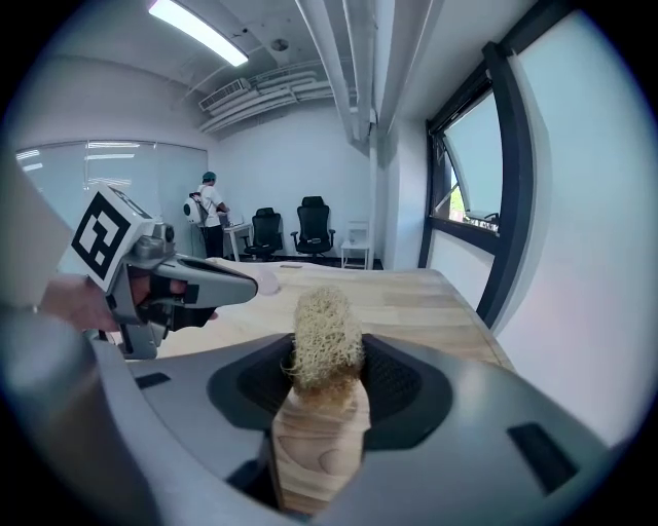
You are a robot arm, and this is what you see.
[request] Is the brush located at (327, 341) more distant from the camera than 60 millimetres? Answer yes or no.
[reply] yes
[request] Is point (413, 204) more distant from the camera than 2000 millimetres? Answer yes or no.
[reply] no
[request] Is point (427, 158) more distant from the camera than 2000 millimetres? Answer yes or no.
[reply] no
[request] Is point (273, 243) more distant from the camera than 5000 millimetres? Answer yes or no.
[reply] no
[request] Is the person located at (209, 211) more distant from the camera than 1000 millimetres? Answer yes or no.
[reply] yes
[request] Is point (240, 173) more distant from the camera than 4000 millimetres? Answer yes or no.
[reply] no
